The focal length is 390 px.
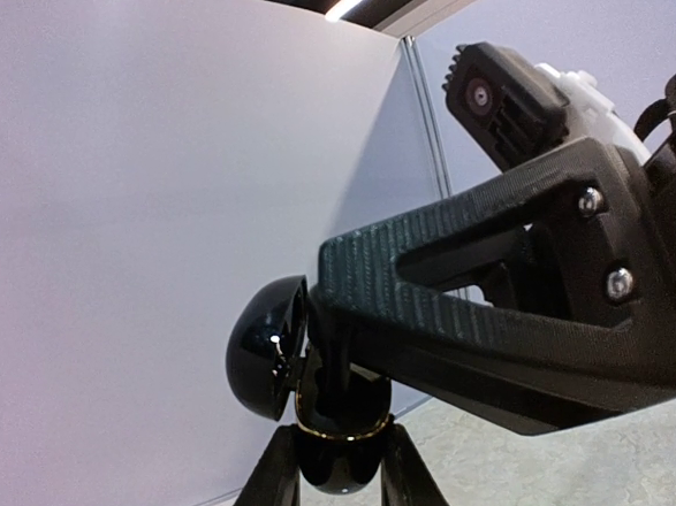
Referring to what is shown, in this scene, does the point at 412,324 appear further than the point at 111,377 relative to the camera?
No

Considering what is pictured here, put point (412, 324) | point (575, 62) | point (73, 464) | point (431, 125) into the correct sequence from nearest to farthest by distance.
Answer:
point (412, 324) < point (73, 464) < point (575, 62) < point (431, 125)

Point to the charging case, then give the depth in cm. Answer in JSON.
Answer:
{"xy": [264, 360], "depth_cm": 7.7}

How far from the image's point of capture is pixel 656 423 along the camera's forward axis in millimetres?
452

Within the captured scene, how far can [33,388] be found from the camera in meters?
0.43

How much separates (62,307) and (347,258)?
572 millimetres

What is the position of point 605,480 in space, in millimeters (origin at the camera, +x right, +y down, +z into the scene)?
(363, 314, 388)

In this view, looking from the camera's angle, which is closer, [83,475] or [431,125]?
[83,475]

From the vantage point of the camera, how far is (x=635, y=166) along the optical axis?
77 millimetres

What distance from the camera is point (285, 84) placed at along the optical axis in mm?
741

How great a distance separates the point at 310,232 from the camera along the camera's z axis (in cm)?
74.9

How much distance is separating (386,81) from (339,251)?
96.3 cm

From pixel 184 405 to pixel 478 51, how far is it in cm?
62.2

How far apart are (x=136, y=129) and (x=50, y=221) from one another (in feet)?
0.67

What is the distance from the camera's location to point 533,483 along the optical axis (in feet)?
1.45

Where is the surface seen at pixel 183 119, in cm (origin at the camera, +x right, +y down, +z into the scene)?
(-26.5, -22.8, 61.1)

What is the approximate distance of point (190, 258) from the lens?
0.60 m

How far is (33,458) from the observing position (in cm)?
40.7
